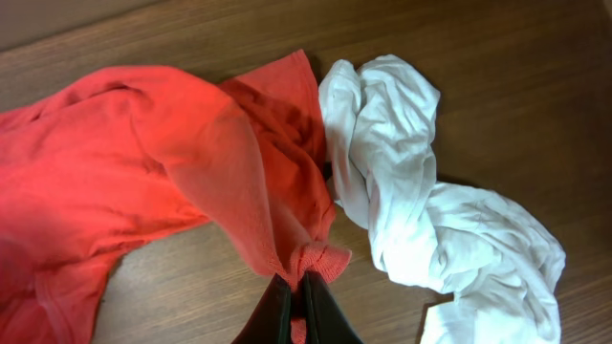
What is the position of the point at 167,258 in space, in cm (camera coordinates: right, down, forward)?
(-15.9, 10.3, 36.2)

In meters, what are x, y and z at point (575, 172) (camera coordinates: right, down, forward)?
(0.342, 0.002, 0.386)

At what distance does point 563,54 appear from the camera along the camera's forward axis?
400 mm

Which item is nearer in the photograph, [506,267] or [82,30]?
[506,267]

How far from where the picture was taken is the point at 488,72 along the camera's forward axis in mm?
395

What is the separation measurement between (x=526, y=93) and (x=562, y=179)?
117 mm

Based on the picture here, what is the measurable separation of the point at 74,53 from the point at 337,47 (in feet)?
1.073

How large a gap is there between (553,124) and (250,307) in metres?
0.439

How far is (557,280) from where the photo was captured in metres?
0.366

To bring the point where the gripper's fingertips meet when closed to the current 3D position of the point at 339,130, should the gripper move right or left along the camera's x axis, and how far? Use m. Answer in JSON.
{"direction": "right", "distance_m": 0.040}

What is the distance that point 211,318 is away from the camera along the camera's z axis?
35.7 cm

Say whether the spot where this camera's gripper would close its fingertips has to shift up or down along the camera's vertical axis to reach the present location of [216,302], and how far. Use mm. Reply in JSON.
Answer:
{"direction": "down", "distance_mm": 118}

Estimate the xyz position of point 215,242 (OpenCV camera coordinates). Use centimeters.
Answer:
(-10.3, 8.4, 36.5)

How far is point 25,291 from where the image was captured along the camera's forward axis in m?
0.349

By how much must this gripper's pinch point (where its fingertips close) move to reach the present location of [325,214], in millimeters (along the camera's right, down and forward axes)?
(26, 15, 258)

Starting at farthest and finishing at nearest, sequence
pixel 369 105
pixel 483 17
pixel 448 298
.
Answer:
pixel 483 17 → pixel 448 298 → pixel 369 105

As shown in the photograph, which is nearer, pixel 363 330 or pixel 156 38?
pixel 363 330

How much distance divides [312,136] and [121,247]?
0.256 meters

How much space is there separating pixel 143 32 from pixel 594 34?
581 mm

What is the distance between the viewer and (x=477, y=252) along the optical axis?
13.36 inches

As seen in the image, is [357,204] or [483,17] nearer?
[357,204]

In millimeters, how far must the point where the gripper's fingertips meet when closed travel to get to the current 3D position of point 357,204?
230

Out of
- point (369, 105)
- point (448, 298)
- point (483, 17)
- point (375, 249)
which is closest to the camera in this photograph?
point (375, 249)

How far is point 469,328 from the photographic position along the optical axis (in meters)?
0.355

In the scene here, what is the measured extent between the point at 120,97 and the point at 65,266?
204 millimetres

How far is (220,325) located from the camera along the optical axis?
1.169ft

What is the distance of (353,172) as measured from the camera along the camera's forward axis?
0.323m
